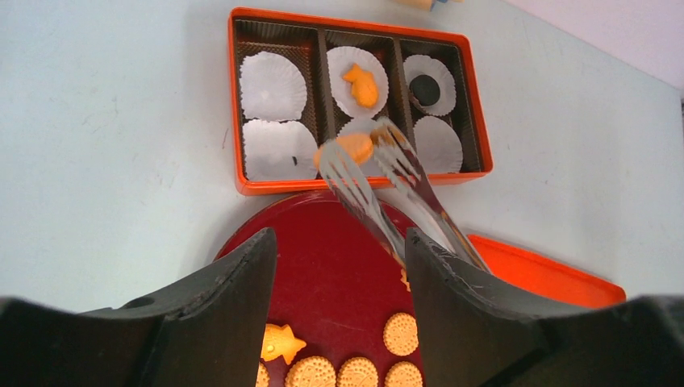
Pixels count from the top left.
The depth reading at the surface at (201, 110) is 0.395 m.
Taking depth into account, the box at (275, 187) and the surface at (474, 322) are 0.307 m apart.
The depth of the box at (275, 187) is 0.359 m.
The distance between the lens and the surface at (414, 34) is 0.462 m.
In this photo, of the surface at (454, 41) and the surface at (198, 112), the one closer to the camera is the surface at (198, 112).
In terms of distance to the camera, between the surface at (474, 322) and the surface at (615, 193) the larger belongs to the surface at (615, 193).
